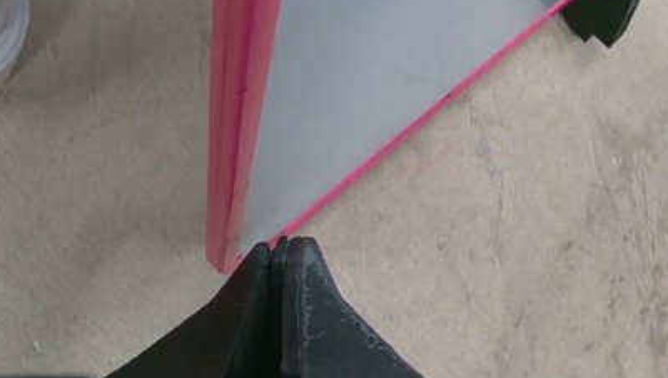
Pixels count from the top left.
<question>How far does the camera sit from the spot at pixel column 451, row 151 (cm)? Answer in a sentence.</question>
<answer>The spot at pixel column 451, row 151 is at a depth of 24 cm.</answer>
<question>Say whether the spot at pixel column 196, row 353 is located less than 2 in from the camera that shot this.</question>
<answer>no</answer>
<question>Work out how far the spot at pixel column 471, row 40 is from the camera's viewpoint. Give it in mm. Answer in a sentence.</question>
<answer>The estimated depth of the spot at pixel column 471, row 40 from the camera is 245 mm.</answer>
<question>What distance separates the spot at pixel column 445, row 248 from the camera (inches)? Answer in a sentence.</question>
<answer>The spot at pixel column 445, row 248 is at a depth of 9 in.</answer>
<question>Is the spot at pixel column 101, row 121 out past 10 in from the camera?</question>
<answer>no</answer>
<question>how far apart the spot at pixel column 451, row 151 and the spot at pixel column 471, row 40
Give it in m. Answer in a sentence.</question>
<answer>A string stretched from the spot at pixel column 451, row 151 to the spot at pixel column 471, row 40 would measure 0.04 m.</answer>
